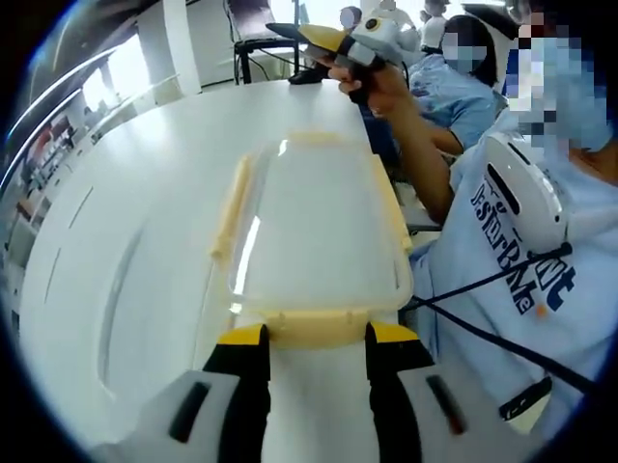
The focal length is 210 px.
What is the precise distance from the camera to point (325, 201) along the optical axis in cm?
16.8

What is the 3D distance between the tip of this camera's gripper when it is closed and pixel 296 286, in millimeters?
17

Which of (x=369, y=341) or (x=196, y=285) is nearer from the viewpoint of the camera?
(x=369, y=341)

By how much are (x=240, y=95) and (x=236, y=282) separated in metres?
0.469

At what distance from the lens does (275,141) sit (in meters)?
0.248

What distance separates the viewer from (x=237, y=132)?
0.273 m

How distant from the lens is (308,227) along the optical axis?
0.509 ft

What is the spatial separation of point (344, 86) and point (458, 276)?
0.990ft

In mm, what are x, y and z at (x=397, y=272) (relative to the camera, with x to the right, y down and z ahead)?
(59, 29, 134)

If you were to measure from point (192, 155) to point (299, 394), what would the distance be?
30.7 cm

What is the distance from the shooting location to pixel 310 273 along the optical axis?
13.6 centimetres

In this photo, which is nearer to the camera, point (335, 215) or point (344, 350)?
point (344, 350)

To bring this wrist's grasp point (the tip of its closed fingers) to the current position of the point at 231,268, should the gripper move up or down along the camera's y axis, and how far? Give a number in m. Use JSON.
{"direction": "up", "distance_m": 0.023}

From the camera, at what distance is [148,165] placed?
0.813ft

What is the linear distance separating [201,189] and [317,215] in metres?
0.139

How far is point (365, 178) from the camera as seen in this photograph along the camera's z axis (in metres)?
0.183

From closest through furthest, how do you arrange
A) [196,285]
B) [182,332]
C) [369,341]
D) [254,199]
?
[369,341]
[182,332]
[196,285]
[254,199]

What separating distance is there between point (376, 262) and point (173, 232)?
0.186 metres

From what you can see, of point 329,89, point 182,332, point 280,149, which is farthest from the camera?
point 329,89

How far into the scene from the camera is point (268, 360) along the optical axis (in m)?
0.090

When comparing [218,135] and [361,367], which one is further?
[218,135]

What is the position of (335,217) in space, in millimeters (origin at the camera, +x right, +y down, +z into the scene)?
(17, -11, 159)

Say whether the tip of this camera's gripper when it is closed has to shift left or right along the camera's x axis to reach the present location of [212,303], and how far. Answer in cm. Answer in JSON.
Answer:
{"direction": "left", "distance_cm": 7.1}

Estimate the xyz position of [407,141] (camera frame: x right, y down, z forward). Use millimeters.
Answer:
(157, -150, 289)

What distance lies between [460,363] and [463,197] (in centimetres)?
22.5

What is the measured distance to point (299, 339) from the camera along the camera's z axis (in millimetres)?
109

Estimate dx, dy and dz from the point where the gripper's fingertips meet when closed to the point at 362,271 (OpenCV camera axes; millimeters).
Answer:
(36, -23, 11)
